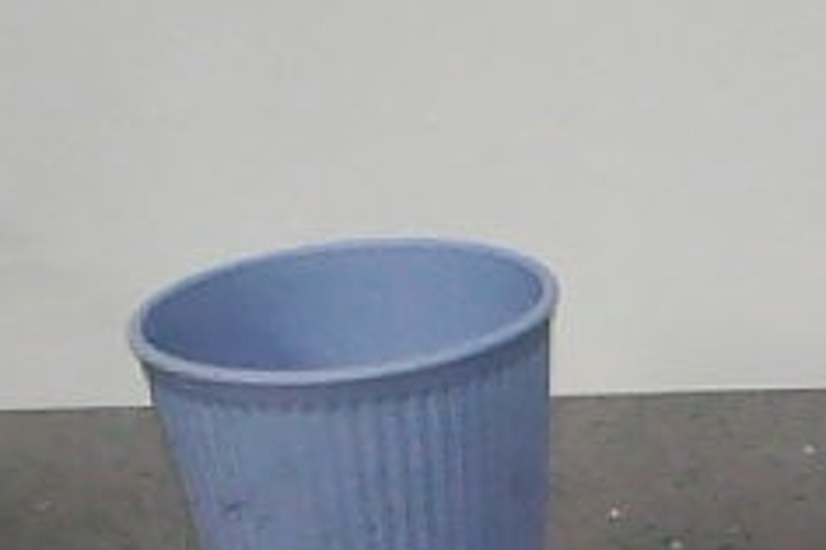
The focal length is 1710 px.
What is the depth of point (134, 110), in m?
0.550
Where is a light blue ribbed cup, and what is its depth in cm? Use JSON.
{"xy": [355, 390], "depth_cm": 29.2}
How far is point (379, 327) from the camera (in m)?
0.371
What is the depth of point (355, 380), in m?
0.291
